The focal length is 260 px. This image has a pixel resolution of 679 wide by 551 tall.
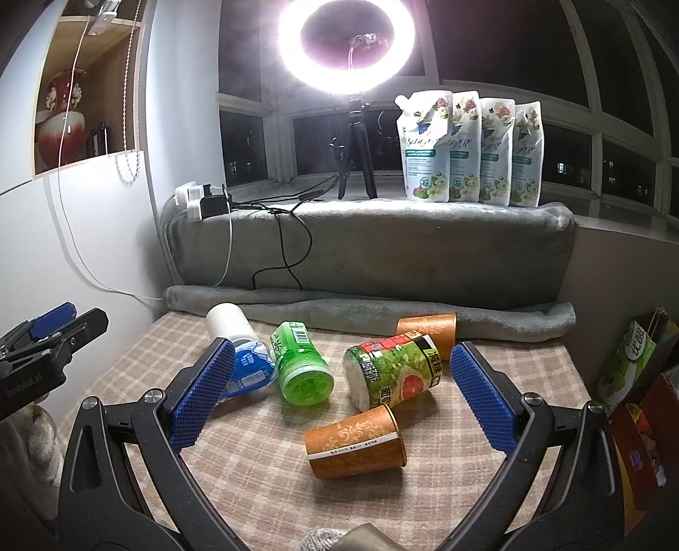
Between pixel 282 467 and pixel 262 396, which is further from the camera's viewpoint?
pixel 262 396

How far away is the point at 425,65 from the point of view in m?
0.801

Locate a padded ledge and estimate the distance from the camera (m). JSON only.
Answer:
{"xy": [382, 250], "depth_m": 0.404}

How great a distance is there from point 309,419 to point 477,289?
321 millimetres

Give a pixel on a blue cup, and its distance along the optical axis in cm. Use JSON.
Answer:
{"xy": [248, 369], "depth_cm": 29.1}

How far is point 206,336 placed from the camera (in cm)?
43.0

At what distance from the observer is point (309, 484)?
0.191m

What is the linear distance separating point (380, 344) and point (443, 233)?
0.197m

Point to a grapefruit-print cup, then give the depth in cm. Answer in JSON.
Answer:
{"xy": [393, 371], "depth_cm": 24.8}

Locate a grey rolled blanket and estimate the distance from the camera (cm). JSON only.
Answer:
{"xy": [382, 312], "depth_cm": 40.2}

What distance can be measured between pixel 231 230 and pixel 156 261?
272 mm

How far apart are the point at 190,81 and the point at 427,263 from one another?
79.0 cm

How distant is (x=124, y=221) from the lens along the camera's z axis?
0.430 metres

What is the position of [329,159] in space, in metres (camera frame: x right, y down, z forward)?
(-0.054, -0.503, 1.141)

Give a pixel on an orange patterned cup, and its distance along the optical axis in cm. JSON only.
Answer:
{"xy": [354, 441], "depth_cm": 18.8}

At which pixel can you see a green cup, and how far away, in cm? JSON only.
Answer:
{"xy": [301, 367], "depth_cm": 27.6}

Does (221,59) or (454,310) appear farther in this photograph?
(221,59)

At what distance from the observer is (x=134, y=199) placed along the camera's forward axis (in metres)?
0.449

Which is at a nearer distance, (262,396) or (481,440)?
(481,440)

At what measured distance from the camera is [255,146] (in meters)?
1.036

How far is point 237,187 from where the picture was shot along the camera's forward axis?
3.032ft

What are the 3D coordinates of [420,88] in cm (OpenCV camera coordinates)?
(32.9, -73.8, 85.6)

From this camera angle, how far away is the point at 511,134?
35.9 centimetres
